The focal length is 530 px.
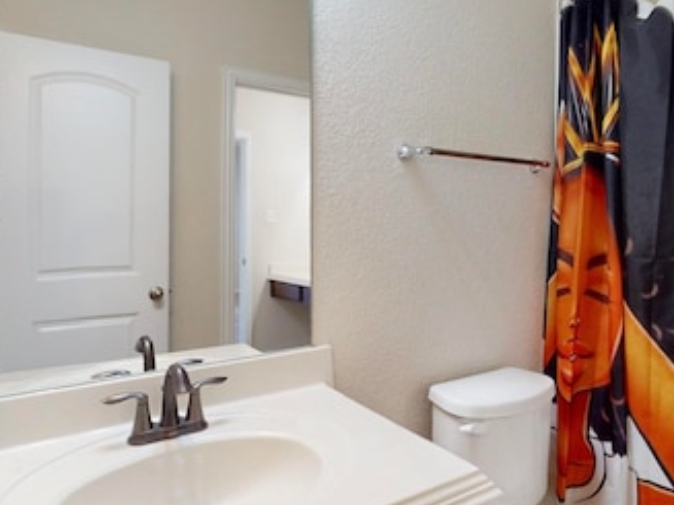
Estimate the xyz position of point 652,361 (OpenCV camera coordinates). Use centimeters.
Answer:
(91, 31, 142)

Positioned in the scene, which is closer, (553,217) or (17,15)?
(17,15)

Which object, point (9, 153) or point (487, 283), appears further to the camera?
point (487, 283)

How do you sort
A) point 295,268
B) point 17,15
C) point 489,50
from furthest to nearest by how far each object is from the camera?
point 489,50 → point 295,268 → point 17,15

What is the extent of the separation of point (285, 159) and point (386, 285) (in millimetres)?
410

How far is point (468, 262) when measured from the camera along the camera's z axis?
1525 millimetres

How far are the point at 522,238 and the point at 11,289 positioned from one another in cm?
131

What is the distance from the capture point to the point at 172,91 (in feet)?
3.94

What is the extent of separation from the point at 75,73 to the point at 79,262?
370 mm

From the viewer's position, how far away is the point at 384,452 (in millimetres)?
945

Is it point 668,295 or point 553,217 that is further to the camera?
point 553,217

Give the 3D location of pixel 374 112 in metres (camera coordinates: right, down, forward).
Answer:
(0.11, -0.36, 1.34)

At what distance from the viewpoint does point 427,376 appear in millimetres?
1464

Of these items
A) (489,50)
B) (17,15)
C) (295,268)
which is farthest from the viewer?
(489,50)

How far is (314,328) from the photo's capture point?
51.5 inches

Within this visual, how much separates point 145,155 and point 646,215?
1.31m

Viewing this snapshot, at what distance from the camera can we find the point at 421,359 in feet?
4.76

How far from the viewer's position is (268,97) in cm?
126

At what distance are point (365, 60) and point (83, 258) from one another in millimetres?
774

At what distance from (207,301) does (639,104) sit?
4.23 feet

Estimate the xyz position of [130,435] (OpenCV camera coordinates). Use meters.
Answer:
(-0.36, 0.33, 1.05)

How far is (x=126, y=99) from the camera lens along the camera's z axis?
1160 millimetres

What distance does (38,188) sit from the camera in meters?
1.10
